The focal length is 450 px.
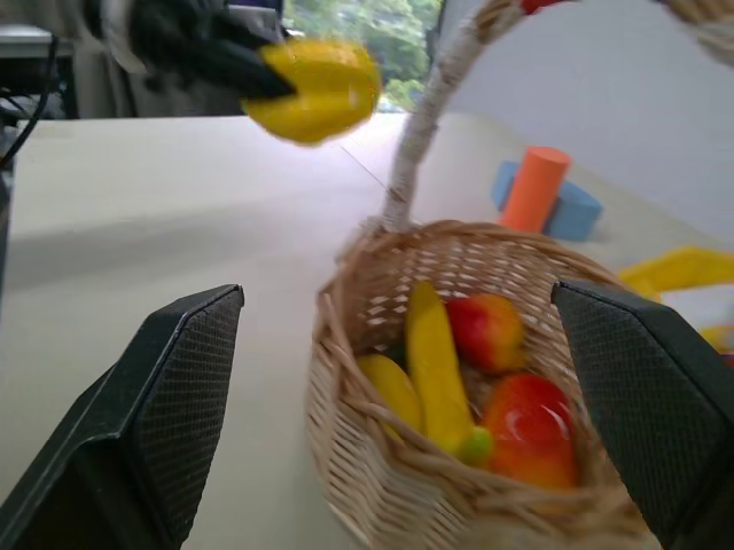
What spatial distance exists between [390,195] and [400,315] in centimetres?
9.2

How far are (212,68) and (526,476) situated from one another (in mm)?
269

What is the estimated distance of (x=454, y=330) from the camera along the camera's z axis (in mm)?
315

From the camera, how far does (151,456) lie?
0.060 metres

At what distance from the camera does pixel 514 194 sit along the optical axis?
51.5cm

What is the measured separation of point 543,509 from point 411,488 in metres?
0.049

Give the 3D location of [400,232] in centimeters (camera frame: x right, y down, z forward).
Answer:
(2.4, -2.6, 27.7)

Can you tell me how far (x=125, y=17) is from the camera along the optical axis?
243 mm

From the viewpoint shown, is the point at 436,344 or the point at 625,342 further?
the point at 436,344

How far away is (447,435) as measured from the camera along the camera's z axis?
23.1cm

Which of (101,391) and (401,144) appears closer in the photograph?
(101,391)

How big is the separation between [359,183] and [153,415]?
1.708 feet

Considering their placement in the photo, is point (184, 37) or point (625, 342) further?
point (184, 37)

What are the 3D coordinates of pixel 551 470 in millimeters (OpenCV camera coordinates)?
(95, 98, 225)

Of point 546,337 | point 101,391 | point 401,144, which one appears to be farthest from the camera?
point 546,337

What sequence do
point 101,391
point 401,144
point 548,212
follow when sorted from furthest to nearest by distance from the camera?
1. point 548,212
2. point 401,144
3. point 101,391

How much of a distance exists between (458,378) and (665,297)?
273 mm

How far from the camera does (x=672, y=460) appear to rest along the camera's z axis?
0.064 metres

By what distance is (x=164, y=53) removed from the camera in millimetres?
250

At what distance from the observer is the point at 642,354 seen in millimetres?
71

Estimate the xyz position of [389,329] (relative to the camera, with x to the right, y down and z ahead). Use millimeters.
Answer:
(19, 38, 313)

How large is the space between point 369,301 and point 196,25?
18.8cm

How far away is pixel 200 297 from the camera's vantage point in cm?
8.4
